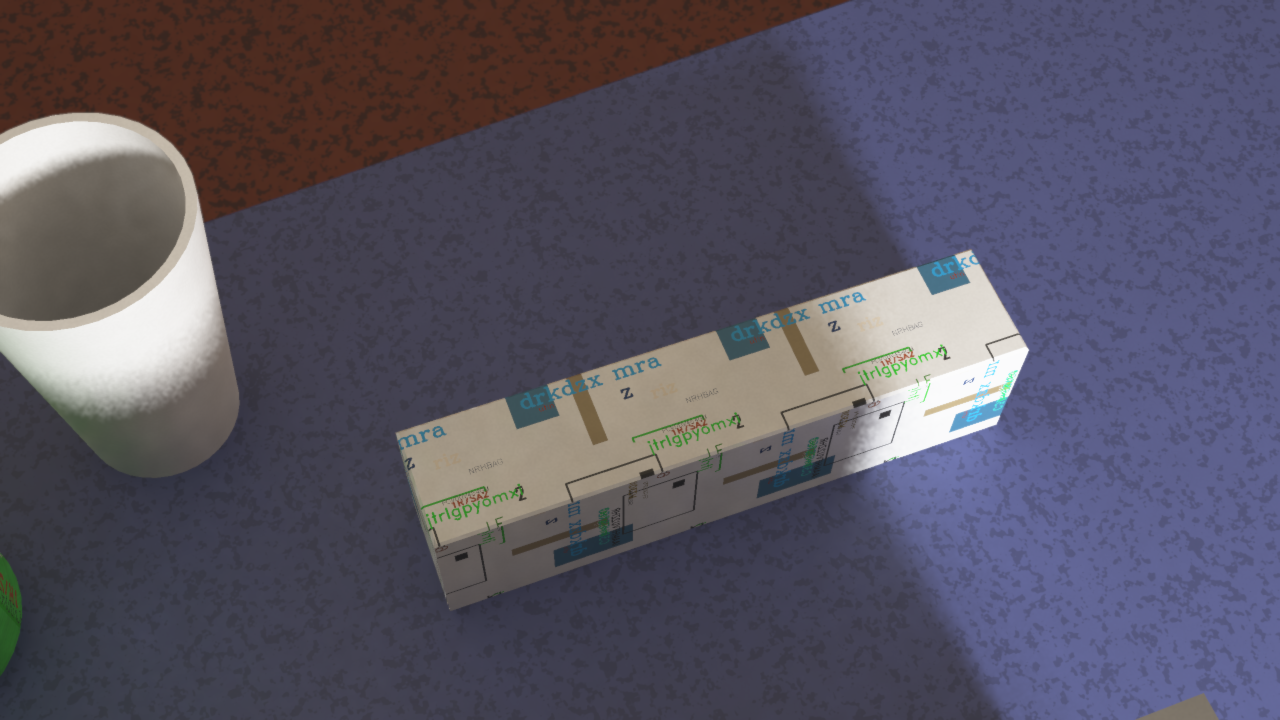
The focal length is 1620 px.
Camera distance of the cup at column 91, row 254?
Roughly 18.8 inches from the viewpoint.

Quick one: pixel column 275, row 43 nearer the lens than pixel column 921, row 388? Answer yes or no.
no

So how far away from us is pixel column 694, row 422 in this picture?
Looks like 18.0 inches.

